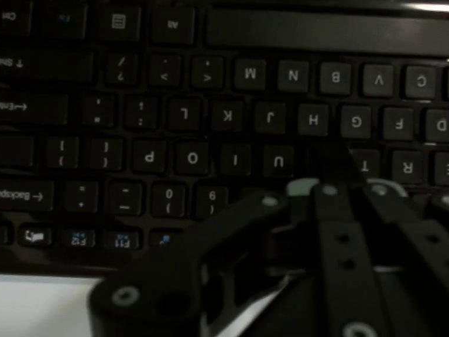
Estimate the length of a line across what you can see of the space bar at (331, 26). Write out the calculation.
Physical size ≈ 1.6 cm
Edge pixels: (330, 50), (332, 14)
Size in the image = √((332 − 330)² + (50 − 14)²) = 36 px
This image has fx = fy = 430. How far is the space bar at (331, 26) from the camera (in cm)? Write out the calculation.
Depth = focal length × physical size ÷ size in the image = 430 × 1.6 ÷ 36 = 19.1 cm
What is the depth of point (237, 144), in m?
0.187
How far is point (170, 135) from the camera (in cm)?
19.0
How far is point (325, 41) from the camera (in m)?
0.189
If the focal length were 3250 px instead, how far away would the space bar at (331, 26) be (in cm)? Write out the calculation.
Depth = focal length × physical size ÷ size in the image = 3250 × 1.6 ÷ 36 = 144.4 cm
